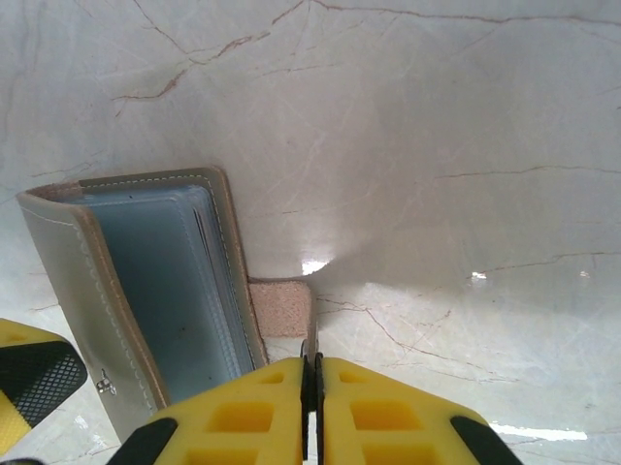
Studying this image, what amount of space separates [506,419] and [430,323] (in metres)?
0.040

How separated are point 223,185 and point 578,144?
9.2 cm

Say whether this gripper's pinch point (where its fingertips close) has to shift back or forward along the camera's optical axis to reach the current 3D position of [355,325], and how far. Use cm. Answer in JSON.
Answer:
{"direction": "forward", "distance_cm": 2.9}

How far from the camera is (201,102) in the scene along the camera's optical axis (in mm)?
110

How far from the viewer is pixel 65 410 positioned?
0.201 m

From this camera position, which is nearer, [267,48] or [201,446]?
[201,446]

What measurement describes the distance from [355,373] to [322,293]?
44 millimetres

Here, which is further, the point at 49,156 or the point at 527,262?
the point at 49,156

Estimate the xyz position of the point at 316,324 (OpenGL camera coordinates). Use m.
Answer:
(0.003, -0.029, -0.122)

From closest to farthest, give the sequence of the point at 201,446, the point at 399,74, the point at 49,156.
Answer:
the point at 201,446 < the point at 399,74 < the point at 49,156

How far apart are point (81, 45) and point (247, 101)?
0.189 feet

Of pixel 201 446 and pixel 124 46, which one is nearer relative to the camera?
pixel 201 446

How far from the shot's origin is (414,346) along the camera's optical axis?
11.7cm

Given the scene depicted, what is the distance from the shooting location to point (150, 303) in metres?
0.117

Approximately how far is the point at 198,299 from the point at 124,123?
61 mm

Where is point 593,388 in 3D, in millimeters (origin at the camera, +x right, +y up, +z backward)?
(79, -43, -104)

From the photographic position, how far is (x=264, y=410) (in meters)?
0.069

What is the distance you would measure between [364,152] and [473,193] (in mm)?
30

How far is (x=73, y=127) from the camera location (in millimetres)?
129

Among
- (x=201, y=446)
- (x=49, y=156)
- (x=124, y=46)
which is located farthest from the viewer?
(x=49, y=156)

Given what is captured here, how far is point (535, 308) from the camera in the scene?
0.101 meters

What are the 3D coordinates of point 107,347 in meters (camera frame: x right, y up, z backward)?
(-0.047, -0.027, -0.089)

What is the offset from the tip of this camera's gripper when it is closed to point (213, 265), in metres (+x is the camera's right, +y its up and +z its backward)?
(-0.029, 0.026, -0.020)

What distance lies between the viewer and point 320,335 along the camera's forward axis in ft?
0.419

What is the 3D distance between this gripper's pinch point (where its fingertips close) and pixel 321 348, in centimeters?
3.7

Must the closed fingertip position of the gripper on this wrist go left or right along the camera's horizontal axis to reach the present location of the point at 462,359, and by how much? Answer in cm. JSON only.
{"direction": "right", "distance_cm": 4.5}

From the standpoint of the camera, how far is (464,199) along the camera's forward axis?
9.7cm
